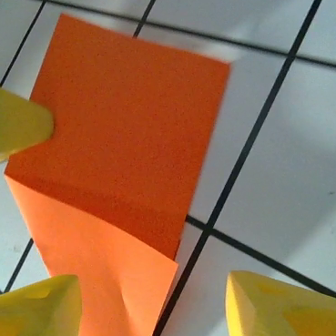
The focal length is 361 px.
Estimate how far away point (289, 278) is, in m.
0.162
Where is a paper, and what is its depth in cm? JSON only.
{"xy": [126, 156], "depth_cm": 19.3}
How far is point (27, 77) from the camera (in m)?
0.272
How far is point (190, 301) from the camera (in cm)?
17.8
